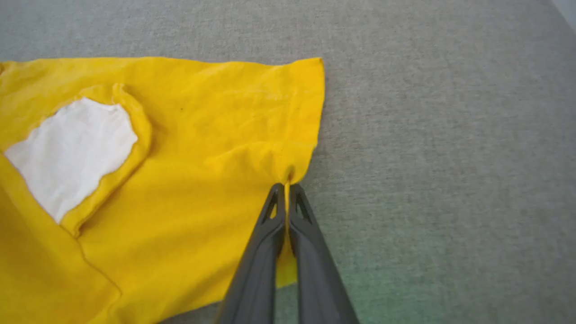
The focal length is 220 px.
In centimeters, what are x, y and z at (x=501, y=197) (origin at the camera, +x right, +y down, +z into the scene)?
(10.9, 1.9, 10.8)

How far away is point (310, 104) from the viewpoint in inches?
4.77

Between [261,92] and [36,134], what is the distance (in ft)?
0.404

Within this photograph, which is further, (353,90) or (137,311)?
(353,90)

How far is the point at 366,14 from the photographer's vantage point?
0.512 feet

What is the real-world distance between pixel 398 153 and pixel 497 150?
0.191 feet

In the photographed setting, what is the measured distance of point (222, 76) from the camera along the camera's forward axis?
4.97 inches

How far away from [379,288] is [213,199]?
0.272ft

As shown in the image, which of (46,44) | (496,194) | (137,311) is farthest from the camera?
(46,44)

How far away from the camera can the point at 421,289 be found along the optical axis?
94 millimetres

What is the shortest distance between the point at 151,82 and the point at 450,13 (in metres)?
0.213

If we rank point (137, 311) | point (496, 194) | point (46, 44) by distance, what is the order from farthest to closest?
point (46, 44) > point (496, 194) > point (137, 311)

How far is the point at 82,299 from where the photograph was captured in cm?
9.1

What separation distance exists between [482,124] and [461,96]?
0.020 metres

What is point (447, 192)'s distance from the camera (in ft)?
0.353

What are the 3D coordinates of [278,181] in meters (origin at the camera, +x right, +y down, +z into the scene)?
(-0.003, 0.010, 0.103)

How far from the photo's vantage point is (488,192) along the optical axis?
108 millimetres

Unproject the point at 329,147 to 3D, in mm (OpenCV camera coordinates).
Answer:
(22, -7, 115)

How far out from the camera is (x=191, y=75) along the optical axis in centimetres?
12.9

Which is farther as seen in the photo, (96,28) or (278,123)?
(96,28)

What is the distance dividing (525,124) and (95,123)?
244 millimetres

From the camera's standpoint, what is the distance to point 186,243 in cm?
9.7

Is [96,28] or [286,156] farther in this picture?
[96,28]
